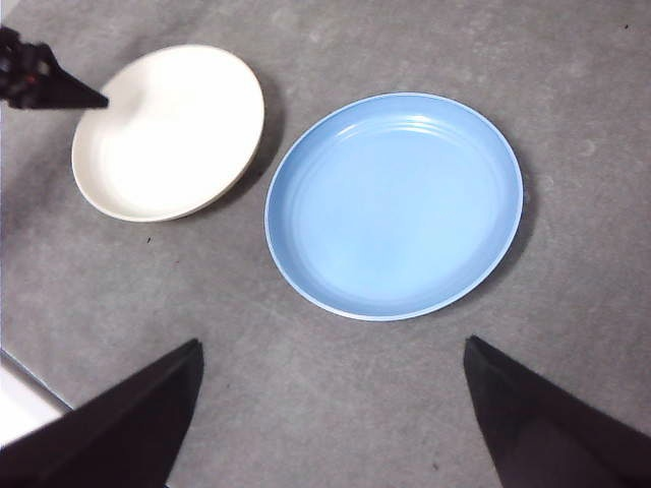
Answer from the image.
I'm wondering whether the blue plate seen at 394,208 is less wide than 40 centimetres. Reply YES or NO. YES.
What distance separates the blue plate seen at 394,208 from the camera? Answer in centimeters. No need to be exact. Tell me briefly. The blue plate seen at 394,208 has a depth from the camera of 37 centimetres.
